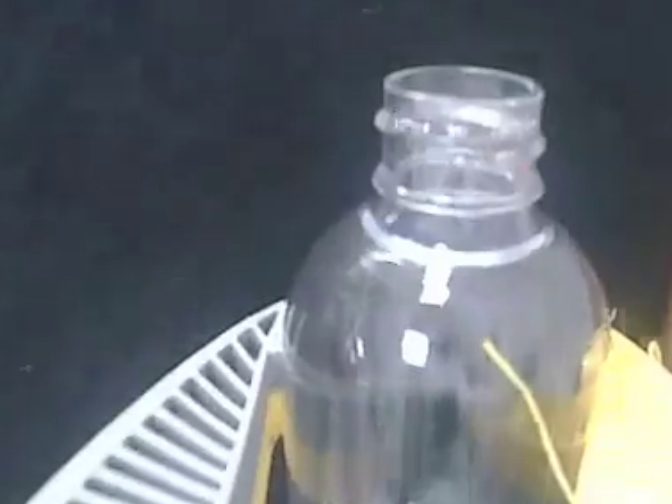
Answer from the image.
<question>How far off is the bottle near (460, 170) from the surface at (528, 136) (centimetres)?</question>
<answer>around 1.0 centimetres</answer>
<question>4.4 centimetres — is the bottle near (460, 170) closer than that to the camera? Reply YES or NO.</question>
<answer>NO</answer>
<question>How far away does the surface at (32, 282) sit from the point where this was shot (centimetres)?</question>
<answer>around 23.6 centimetres</answer>
